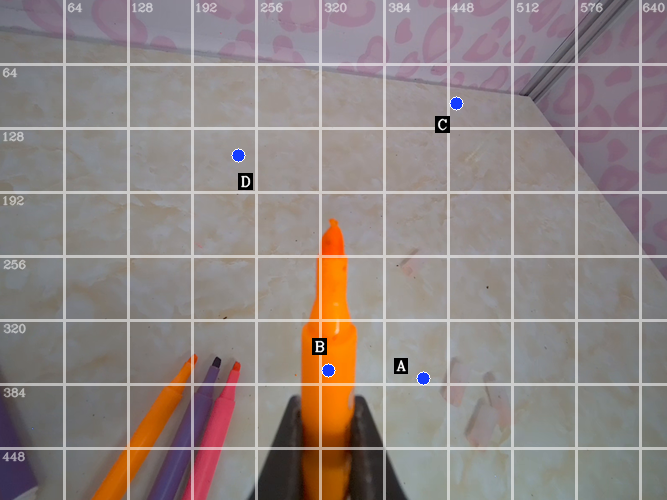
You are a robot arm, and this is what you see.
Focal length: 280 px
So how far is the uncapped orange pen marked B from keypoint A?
24 cm

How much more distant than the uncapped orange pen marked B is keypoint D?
26 cm

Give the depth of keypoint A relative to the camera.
28 cm

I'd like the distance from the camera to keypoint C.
53 cm

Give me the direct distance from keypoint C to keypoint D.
42 cm

